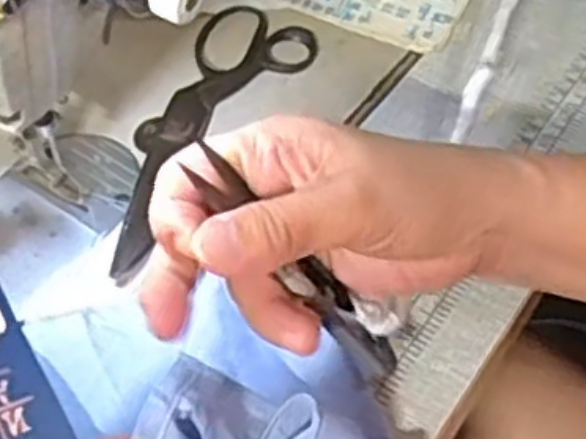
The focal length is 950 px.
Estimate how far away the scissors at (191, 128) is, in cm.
45.7
